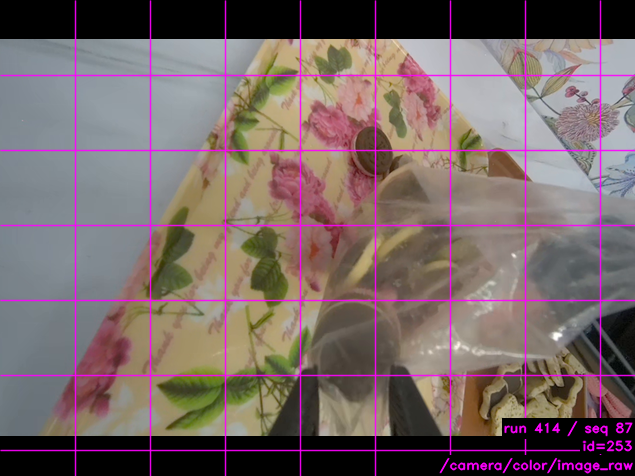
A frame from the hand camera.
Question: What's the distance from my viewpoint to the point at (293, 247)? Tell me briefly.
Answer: 18.1 centimeters from the camera.

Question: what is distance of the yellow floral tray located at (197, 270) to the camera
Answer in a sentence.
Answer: I'd estimate 15.5 centimeters.

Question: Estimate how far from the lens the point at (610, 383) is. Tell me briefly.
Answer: Estimated at 12.2 centimeters.

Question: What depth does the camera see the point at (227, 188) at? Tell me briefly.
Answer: Estimated at 16.6 centimeters.

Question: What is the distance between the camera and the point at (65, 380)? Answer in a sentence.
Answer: It's roughly 13.3 centimeters from the lens.

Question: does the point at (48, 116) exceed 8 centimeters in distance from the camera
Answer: yes

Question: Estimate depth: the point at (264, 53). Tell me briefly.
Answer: Somewhere near 16.9 centimeters.

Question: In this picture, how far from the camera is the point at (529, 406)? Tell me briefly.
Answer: About 25.3 centimeters.

